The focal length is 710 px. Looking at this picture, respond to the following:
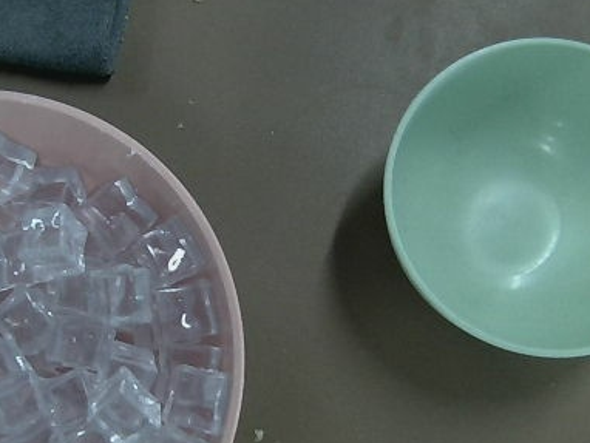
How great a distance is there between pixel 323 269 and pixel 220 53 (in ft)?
0.405

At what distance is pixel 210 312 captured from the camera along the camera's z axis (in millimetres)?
260

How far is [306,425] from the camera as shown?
33.3 centimetres

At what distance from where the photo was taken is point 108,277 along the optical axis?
0.285 meters

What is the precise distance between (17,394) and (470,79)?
0.235m

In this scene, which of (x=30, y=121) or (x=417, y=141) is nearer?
(x=30, y=121)

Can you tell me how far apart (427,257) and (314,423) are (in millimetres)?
94

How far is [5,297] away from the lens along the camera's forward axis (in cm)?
29.3

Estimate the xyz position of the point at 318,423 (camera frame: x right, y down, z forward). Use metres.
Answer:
(0.011, 0.096, 0.334)

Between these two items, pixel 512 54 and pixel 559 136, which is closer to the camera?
pixel 512 54

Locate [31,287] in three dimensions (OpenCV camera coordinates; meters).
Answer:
(-0.111, 0.028, 0.292)

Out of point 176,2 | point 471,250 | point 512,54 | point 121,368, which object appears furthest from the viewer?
point 176,2

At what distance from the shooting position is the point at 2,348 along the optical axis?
0.290 meters

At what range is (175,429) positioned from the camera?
256 mm

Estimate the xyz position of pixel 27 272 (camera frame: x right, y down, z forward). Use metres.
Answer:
(-0.112, 0.021, 0.291)

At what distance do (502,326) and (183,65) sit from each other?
0.201 metres

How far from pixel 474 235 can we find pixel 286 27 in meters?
0.142

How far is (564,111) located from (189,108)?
7.01 inches

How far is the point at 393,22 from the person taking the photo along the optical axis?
37.9cm

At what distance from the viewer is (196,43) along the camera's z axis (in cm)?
37.2

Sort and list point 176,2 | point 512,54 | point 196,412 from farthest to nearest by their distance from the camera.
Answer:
1. point 176,2
2. point 512,54
3. point 196,412

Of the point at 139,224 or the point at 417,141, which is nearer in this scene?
the point at 139,224

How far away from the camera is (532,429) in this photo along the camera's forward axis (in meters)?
0.338
